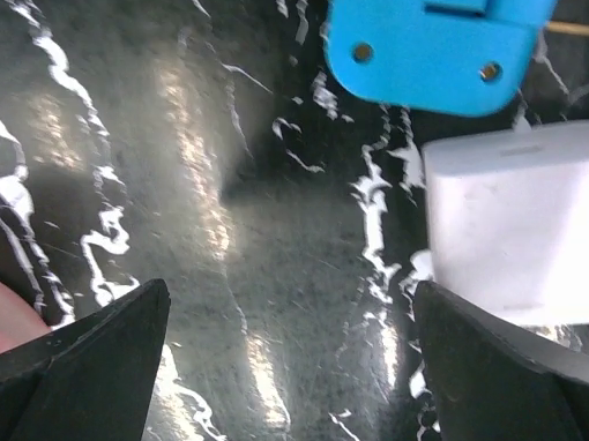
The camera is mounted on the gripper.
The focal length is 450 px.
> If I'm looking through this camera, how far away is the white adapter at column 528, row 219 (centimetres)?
12.8
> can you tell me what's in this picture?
a dark marbled surface with white veins, holding a blue plastic piece with holes, a white block-like object and part of a pinkish-red thing at the left edge, with two black gripper fingers at the bottom.
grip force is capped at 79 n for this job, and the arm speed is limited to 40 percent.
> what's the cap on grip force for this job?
the grip force is capped at 79 n.
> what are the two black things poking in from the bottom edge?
gripper fingers
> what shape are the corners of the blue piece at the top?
rounded
